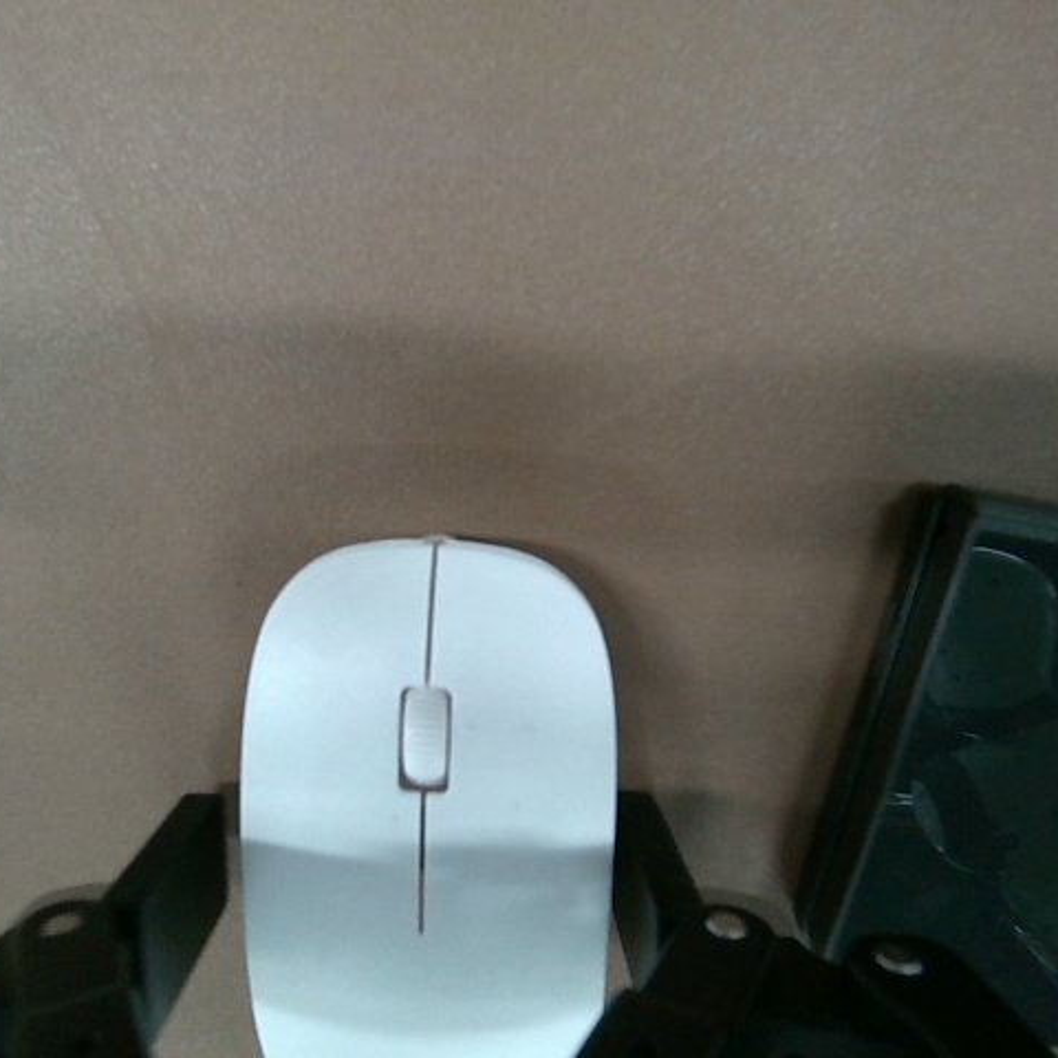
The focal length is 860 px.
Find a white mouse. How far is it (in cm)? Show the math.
Position in the image: (430, 717)
Opposite edges: (241, 797), (613, 797)
Size in the image = 613 - 241 = 372 px
True size: about 5.4 cm
Distance = focal length * true size / size in the image = 860 * 5.4 / 372 = 12.5 cm
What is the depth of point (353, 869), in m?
0.124
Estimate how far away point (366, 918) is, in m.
0.125
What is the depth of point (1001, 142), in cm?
11.5
